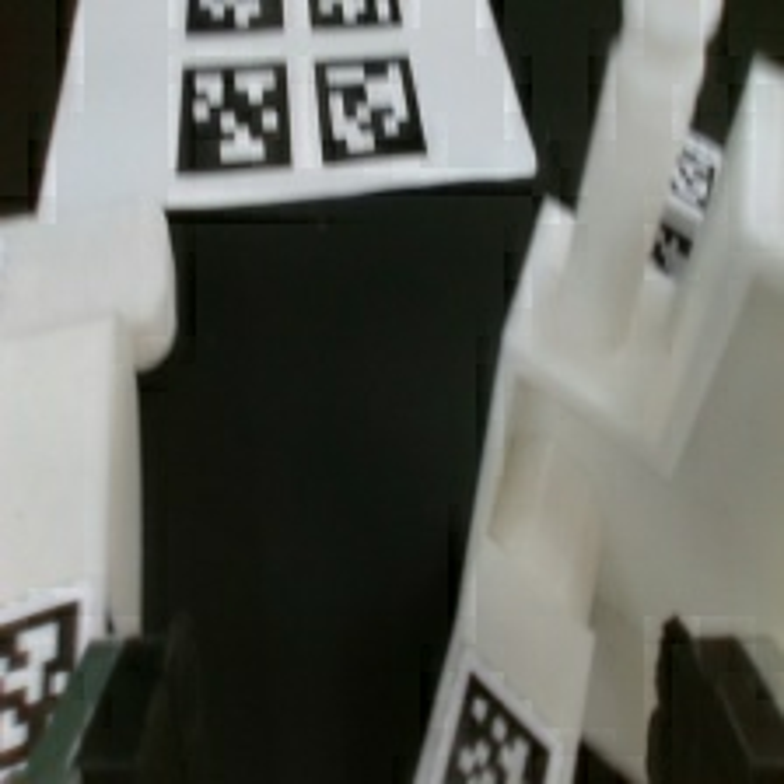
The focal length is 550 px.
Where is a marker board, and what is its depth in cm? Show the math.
Location: (299, 99)
Edge pixels: (63, 108), (511, 88)
Apparent span = √((511 − 63)² + (108 − 88)²) = 448 px
Actual span ≈ 20.5 cm
Depth = focal length × actual span ÷ apparent span = 550 × 20.5 ÷ 448 = 25.2 cm
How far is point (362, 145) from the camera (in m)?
0.247
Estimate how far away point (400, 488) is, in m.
0.180
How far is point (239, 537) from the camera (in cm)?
16.9
